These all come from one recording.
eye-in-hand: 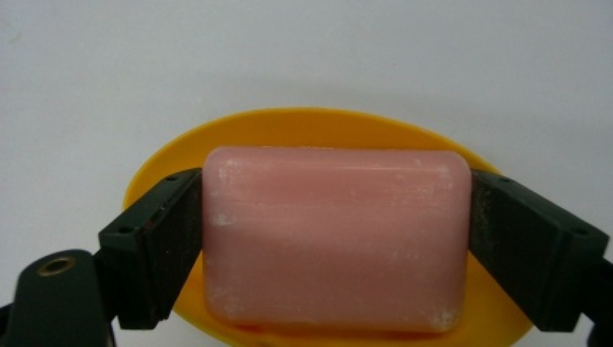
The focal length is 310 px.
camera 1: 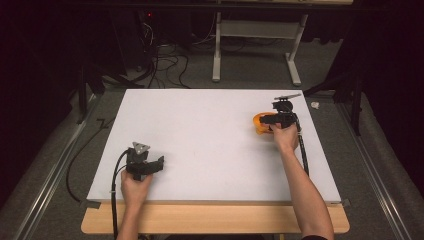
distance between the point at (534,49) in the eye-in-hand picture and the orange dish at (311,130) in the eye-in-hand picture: 148 mm
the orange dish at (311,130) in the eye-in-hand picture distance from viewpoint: 108 mm
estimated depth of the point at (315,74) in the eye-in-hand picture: 179 mm
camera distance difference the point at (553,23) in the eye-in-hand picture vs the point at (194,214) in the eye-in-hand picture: 93 mm
